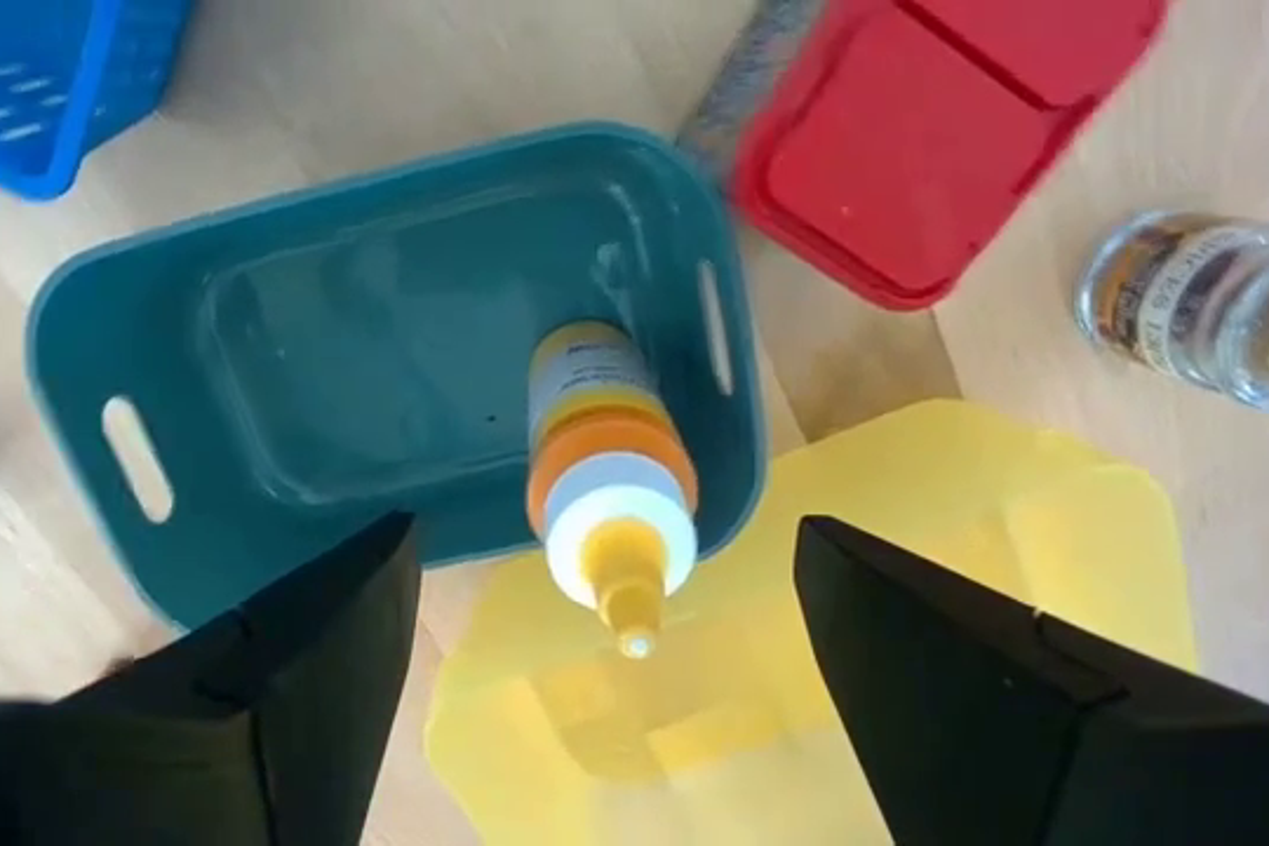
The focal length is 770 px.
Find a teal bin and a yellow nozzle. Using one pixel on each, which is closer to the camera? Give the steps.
Teal bin: at (269, 332), depth ≈ 22.0 cm
Yellow nozzle: at (626, 572), depth ≈ 12.6 cm
Compare the depths: 12.6 < 22.0
Closer: yellow nozzle
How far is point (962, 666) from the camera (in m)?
0.070
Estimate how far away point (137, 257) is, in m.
0.164
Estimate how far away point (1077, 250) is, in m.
0.213
